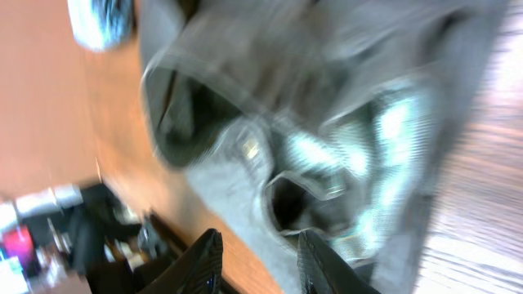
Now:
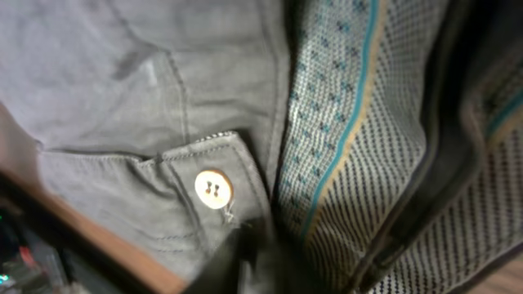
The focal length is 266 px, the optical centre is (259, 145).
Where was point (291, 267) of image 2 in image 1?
on the gripper
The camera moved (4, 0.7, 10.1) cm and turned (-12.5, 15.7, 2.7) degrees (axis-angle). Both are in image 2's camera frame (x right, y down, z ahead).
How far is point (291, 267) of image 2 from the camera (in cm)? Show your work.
Same point in image 1: it moves with the camera, so can't triangulate
Depth by eye ≈ 6.4 cm
